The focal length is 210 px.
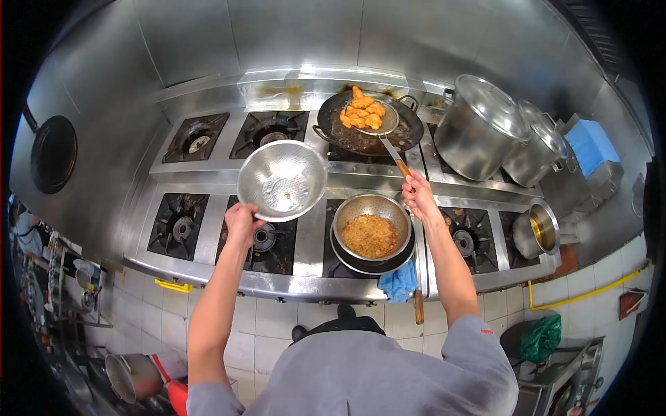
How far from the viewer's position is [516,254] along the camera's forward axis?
2.401 feet

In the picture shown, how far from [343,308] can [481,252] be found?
3.094 feet

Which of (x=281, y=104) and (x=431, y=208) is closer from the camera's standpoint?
(x=431, y=208)

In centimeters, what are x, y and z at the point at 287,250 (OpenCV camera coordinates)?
(-16.5, 14.1, 71.9)

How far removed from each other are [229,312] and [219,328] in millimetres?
47

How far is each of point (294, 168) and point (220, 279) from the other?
1.224 ft

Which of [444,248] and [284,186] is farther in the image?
[284,186]

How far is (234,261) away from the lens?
1.240 ft

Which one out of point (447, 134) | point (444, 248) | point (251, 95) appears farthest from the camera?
point (251, 95)

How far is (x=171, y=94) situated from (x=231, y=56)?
1.396ft

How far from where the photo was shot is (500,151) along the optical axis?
0.688 metres

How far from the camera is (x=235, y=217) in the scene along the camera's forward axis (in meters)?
0.414

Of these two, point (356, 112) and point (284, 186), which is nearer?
point (284, 186)

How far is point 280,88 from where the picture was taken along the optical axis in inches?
32.33

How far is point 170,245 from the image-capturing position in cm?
67.1

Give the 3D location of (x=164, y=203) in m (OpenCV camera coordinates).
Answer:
(-0.789, -0.029, 0.748)

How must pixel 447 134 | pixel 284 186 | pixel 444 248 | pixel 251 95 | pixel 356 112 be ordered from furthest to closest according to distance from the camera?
pixel 251 95 > pixel 447 134 > pixel 356 112 > pixel 284 186 > pixel 444 248

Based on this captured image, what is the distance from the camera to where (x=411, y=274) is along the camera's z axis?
68.8 cm

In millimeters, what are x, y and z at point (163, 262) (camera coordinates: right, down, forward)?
(-687, 212, 626)

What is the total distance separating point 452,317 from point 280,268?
544 millimetres

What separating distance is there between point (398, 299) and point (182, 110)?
54.30 inches

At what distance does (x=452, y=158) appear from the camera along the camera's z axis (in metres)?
0.772

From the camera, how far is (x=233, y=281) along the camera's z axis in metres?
0.364
